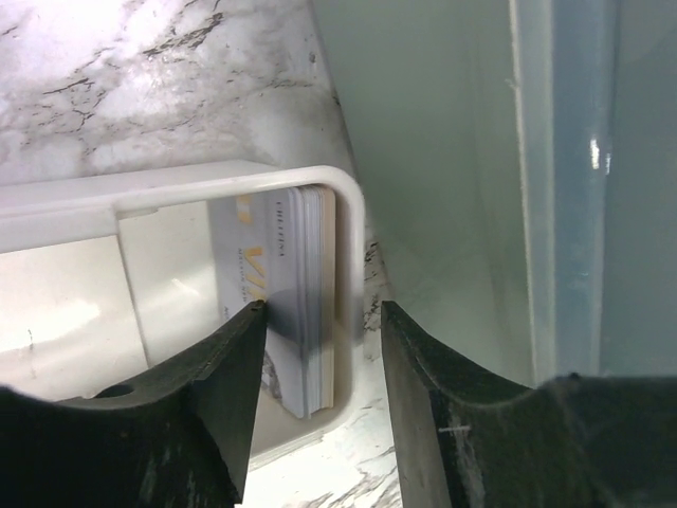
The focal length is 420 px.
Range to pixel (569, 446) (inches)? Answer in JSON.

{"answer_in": 1.3}

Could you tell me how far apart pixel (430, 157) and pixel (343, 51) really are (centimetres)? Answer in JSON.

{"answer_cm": 5.5}

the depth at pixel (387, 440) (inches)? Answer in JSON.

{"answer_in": 11.0}

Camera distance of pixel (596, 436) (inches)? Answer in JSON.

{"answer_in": 1.2}

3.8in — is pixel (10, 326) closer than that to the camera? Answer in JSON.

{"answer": false}

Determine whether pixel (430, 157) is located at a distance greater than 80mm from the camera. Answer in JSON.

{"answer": true}

